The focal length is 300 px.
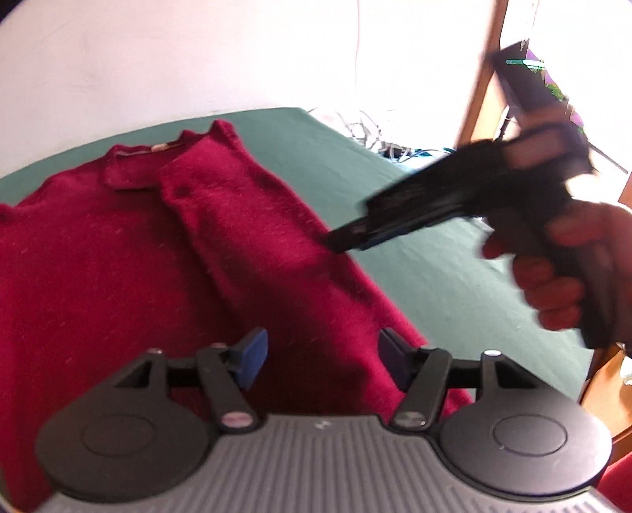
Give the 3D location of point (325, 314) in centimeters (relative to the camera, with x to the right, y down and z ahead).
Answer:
(0.2, 3.4, 19.3)

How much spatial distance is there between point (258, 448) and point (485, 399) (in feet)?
0.187

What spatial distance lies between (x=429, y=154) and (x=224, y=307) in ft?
3.127

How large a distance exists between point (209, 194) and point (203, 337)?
160 mm

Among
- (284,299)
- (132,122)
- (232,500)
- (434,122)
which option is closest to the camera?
(232,500)

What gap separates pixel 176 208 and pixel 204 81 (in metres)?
0.461

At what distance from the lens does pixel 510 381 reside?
0.243 feet

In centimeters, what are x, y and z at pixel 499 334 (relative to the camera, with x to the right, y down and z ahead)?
(15.4, 6.2, 21.8)

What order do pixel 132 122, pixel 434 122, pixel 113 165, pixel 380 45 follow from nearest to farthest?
pixel 113 165 < pixel 132 122 < pixel 380 45 < pixel 434 122

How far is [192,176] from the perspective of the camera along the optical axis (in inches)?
11.64

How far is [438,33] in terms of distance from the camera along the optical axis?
717 mm

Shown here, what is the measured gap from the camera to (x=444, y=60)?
2.681 ft

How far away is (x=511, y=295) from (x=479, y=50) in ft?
3.850

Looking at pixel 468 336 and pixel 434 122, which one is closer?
pixel 468 336

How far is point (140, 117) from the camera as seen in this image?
0.488 meters

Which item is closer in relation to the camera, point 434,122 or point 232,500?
point 232,500

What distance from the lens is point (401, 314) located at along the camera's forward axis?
223 millimetres

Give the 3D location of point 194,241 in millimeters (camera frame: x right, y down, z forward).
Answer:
(-106, -18, 227)

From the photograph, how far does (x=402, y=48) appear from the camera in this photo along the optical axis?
70.9 cm

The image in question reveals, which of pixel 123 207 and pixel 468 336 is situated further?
pixel 123 207

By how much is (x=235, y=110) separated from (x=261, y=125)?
14.5 centimetres

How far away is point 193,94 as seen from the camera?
0.532 metres

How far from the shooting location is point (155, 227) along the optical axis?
0.813ft
